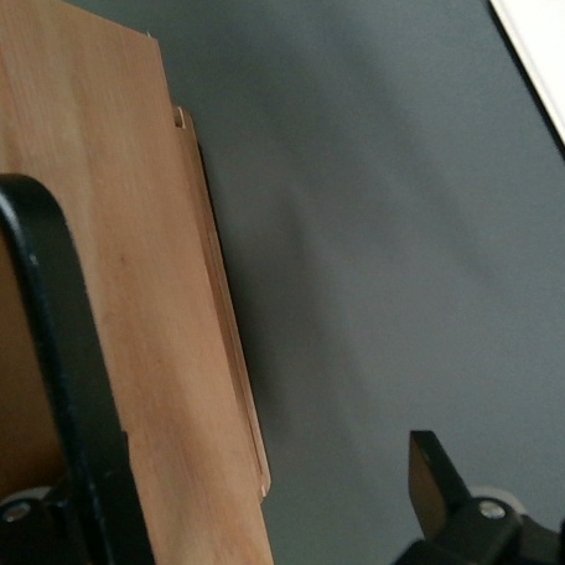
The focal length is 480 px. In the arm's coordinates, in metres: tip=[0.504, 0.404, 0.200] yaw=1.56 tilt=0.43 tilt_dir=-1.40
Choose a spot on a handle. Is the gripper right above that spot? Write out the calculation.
Handle: at (37, 288)
Going straight down, the gripper lands at: (402, 291)
Offset right in the image ~ -0.022 m
Offset up in the image ~ 0.061 m
Image right, in the arm's axes = (cos(yaw), sin(yaw)) = (cos(1.56), sin(1.56)) = (0.011, 1.000)
Image up, in the arm's axes = (-sin(yaw), cos(yaw)) = (-1.000, 0.011)
Move = offset right * image right + offset up * image up = -0.022 * (0.011, 1.000) + 0.061 * (-1.000, 0.011) = (-0.061, -0.021) m
Target = tip + move = (0.504, 0.404) + (-0.061, -0.021) = (0.443, 0.383) m
Length of the move = sqrt((-0.061)**2 + (-0.021)**2) = 0.065 m
Lined up (within 0.02 m)? 0.065 >= 0.02, so no
